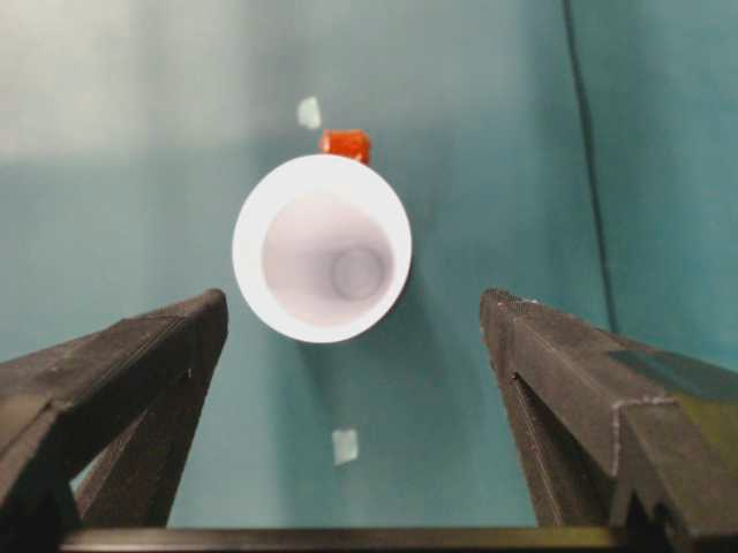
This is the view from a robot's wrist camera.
Operator: What's the z-distance of pixel column 262, row 48 from the camera?
a) 0.198 m b) 0.097 m c) 0.406 m
Robot: c
Operator: what is distance of pixel column 495, row 383 to the camera
a) 0.387 m b) 0.793 m c) 1.623 m d) 3.321 m
Robot: a
Operator: what depth is pixel column 275, row 93 at
a) 0.240 m b) 0.085 m c) 0.143 m d) 0.403 m
Robot: d
Operator: What depth does the camera see pixel column 411, row 348 at?
a) 0.389 m b) 0.107 m c) 0.253 m d) 0.165 m
Robot: a
Operator: Camera distance of pixel column 235, row 294?
a) 1.796 m b) 3.857 m c) 0.836 m d) 0.389 m
Robot: d
